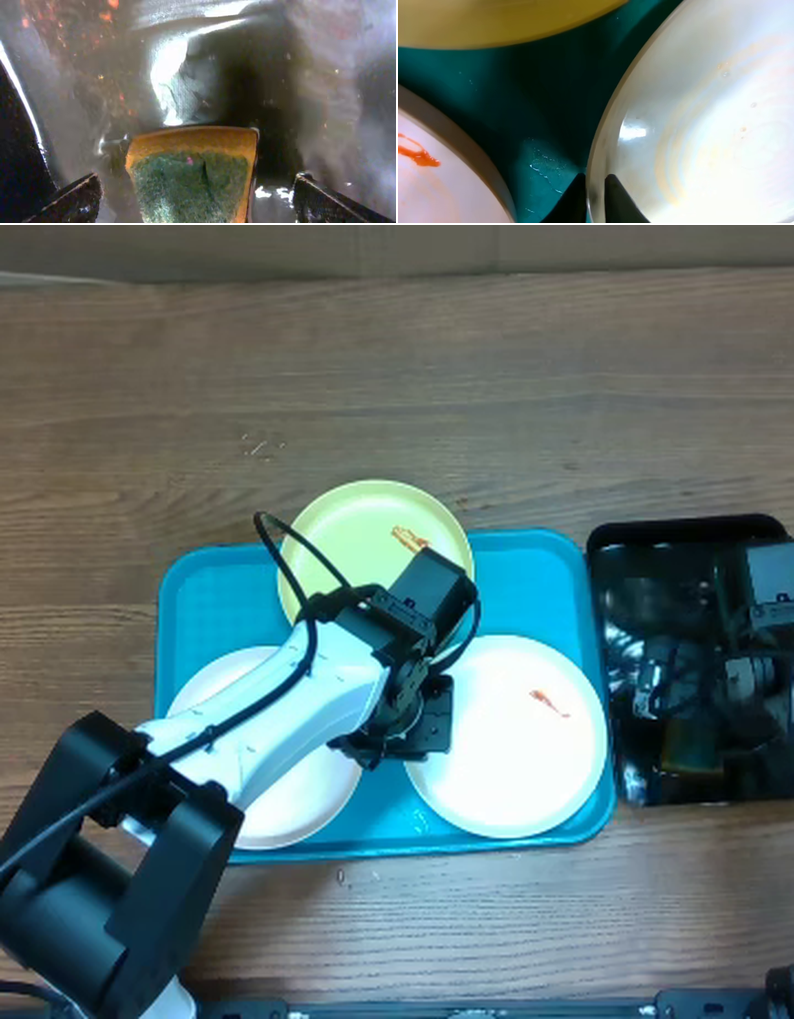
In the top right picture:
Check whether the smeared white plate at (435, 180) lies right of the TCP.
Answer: No.
